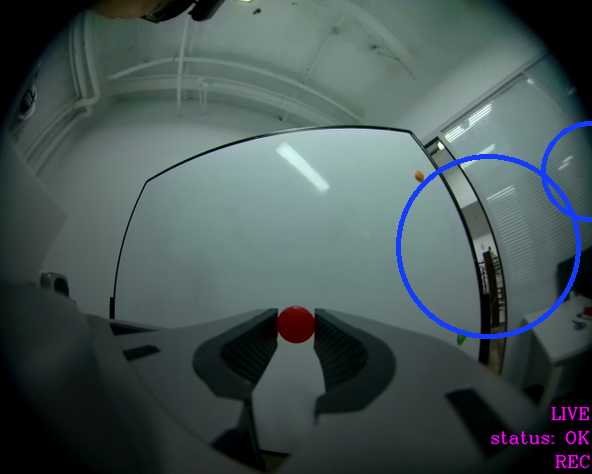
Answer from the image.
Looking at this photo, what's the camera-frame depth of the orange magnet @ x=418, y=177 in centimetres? 28.2 centimeters.
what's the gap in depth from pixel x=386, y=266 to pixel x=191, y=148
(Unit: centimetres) 80.0 centimeters.
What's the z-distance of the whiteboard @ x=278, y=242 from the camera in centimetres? 26.6 centimeters.
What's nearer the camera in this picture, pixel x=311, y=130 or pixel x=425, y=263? Pixel x=425, y=263.
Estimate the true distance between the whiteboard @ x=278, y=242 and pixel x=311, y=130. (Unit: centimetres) 39.2 centimeters.
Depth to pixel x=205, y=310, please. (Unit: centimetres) 23.1 centimeters.
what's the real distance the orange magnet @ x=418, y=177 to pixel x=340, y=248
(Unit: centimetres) 30.4 centimeters.
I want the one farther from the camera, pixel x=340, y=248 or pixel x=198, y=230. Pixel x=198, y=230.
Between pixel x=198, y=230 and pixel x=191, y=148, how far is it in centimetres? 136.6 centimeters.
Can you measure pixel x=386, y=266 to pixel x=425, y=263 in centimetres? 9.1 centimeters.
